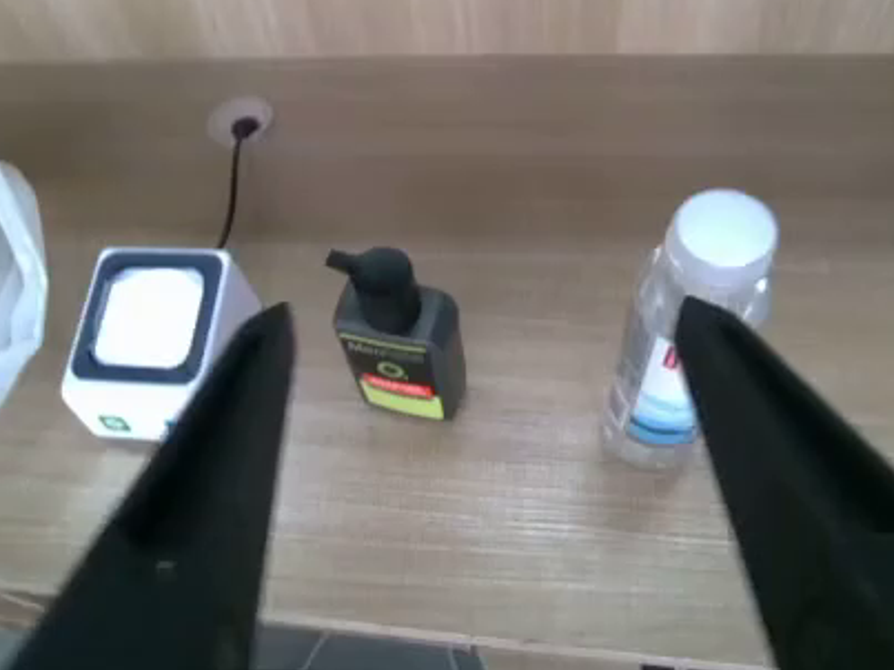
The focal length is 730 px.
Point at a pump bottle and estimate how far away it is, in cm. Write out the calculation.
Pixel: (391, 353)
Opposite edges: (340, 343), (459, 326)
Size in pixels = sqrt((459 - 340)**2 + (343 - 326)**2) = 120 px
True size ~ 6.7 cm
Depth = focal length * true size / size in pixels = 730 * 6.7 / 120 = 40.8 cm
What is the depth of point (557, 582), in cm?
42.9
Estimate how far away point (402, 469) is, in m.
0.469
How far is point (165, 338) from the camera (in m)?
0.452
